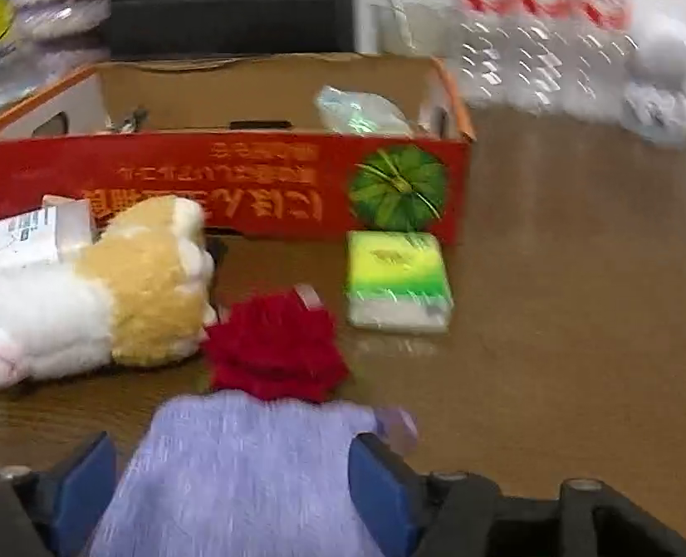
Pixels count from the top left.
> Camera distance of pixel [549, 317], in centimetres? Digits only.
31.3
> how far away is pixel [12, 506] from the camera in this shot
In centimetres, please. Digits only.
7.4
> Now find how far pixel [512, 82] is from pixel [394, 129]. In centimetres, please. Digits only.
26.2
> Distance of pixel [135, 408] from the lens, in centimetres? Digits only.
24.8
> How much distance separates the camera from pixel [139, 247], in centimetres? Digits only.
25.2
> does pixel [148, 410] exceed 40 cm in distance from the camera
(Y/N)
N.
